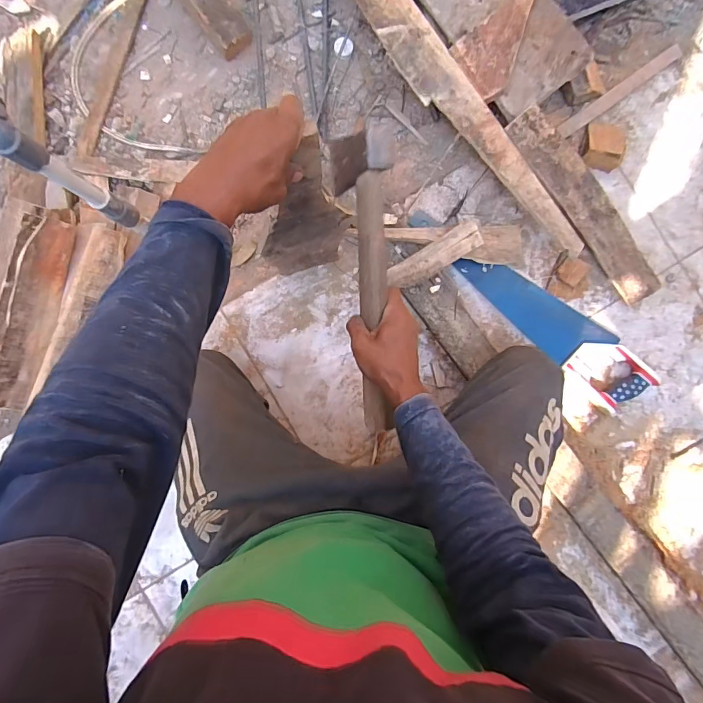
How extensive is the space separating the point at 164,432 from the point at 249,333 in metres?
0.500

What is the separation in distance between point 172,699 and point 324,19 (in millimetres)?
1115

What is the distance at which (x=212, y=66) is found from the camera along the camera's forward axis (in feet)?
2.918

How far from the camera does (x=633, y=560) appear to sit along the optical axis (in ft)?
2.419

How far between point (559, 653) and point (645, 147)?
0.930 metres

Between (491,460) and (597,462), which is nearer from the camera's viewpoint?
(491,460)

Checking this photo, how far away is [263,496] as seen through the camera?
55.5 centimetres

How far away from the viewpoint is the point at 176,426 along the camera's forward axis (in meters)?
0.321

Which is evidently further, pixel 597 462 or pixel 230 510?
pixel 597 462

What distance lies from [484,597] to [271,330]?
1.888 feet

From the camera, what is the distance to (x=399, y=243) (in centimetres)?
74.6

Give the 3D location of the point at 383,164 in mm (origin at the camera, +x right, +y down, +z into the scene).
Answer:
(32, -190, 415)

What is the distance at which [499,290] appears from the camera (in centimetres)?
79.7

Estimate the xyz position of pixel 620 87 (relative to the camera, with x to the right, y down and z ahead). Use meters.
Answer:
(0.529, -0.519, 0.803)

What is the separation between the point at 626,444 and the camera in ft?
2.575

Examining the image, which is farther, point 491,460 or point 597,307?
point 597,307

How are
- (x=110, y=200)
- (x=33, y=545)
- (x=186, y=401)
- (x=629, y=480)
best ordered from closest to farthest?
(x=33, y=545)
(x=186, y=401)
(x=110, y=200)
(x=629, y=480)

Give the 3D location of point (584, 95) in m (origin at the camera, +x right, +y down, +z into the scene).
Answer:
(0.444, -0.487, 0.778)

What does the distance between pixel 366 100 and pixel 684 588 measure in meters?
1.173

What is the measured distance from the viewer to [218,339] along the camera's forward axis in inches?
31.23

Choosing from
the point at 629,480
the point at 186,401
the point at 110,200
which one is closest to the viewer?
the point at 186,401

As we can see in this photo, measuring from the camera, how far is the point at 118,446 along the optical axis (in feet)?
0.894

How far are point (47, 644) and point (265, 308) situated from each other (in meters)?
0.642
